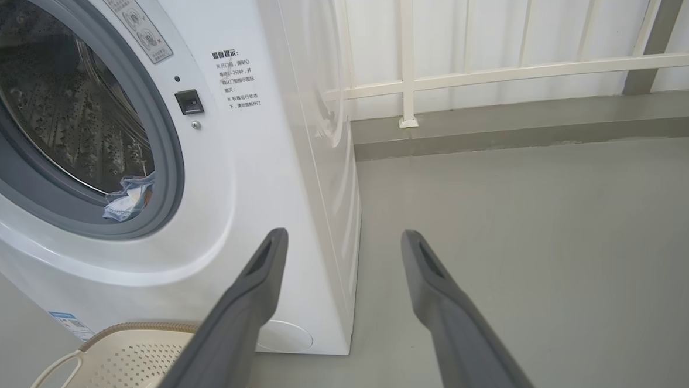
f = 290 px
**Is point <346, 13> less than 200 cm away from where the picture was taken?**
Yes

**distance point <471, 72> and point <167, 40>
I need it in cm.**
94.8 cm

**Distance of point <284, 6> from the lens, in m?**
0.244 m

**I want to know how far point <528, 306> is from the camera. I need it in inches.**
20.9 in

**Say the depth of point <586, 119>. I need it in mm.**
952 mm

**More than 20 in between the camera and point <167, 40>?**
No

